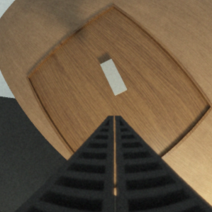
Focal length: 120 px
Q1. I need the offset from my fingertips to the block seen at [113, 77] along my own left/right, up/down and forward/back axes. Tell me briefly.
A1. Roughly 0.0 cm left, 1.8 cm up and 10.6 cm forward.

